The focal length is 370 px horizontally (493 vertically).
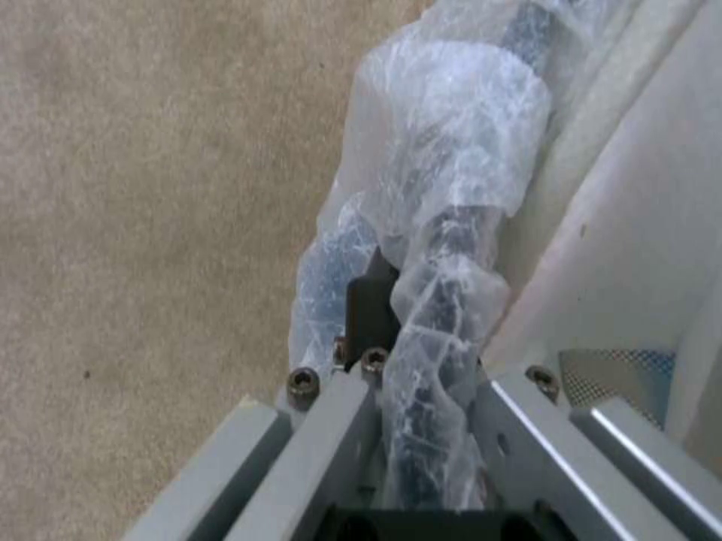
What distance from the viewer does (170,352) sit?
1.197 feet

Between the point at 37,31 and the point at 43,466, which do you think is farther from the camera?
the point at 37,31

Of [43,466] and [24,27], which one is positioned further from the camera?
[24,27]

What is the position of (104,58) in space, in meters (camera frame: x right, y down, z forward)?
(-0.279, -0.175, 0.397)

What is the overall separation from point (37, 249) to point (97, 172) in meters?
0.079

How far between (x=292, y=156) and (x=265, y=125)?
1.63 inches

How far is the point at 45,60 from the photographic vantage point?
384mm

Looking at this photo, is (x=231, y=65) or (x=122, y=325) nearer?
(x=122, y=325)

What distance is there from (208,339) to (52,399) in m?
0.145

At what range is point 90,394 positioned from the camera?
34.8 cm

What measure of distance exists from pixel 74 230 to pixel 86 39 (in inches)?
6.31

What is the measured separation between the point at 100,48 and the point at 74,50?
0.081 feet

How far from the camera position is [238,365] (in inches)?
14.65

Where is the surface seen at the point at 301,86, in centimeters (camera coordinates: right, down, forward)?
(-6.7, -16.3, 42.9)

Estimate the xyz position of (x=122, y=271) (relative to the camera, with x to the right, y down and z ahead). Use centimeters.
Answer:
(-24.0, 0.0, 37.0)

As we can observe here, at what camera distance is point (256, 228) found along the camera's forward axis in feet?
1.308

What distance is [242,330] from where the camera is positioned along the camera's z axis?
37.8 centimetres

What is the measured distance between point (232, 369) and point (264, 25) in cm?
29.8

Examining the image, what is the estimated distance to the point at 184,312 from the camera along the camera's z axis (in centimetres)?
37.3

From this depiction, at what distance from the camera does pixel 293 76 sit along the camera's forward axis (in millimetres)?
429

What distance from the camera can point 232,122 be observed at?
1.358ft
